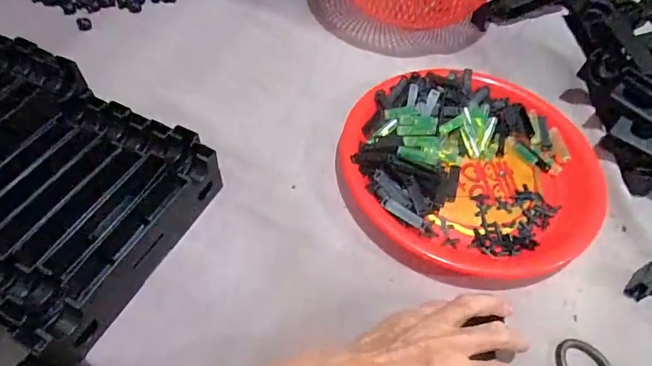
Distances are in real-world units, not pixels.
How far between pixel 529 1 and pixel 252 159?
461 mm

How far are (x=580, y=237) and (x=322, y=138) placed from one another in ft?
0.897

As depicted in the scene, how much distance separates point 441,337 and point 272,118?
302 millimetres

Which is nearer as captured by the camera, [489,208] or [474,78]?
[489,208]

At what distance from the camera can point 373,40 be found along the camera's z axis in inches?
23.06

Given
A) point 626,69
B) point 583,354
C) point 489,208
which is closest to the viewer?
point 583,354

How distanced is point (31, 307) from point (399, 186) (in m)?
0.313

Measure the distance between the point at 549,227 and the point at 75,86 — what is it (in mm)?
478

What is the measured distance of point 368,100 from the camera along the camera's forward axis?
480mm

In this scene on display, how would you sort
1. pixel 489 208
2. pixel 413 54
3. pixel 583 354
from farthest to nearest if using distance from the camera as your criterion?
pixel 413 54
pixel 489 208
pixel 583 354

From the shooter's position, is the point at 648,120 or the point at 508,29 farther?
the point at 508,29

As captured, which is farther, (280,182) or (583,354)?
(280,182)

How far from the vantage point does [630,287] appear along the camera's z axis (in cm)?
38.7

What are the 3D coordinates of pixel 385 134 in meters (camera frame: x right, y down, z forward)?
(0.062, -0.051, 0.451)

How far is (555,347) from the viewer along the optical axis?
14.14 inches

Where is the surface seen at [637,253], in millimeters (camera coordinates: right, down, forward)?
(296, 67, 409)

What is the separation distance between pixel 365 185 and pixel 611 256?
0.793 ft

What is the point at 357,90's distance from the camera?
0.540 meters

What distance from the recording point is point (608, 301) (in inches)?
15.18

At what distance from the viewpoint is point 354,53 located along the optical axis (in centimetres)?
57.3

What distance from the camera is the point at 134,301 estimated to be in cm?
35.6

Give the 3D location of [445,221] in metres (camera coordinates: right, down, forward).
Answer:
(0.115, 0.037, 0.414)

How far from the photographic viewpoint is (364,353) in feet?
0.961
